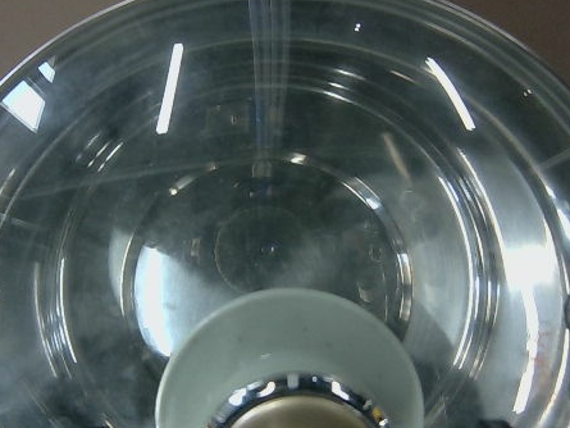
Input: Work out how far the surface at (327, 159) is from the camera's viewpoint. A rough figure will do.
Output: 27 cm
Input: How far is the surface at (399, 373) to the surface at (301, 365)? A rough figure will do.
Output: 3 cm
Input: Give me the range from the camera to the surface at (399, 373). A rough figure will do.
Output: 17 cm
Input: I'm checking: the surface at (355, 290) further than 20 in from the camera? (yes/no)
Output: no
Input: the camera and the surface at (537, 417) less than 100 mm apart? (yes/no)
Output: no
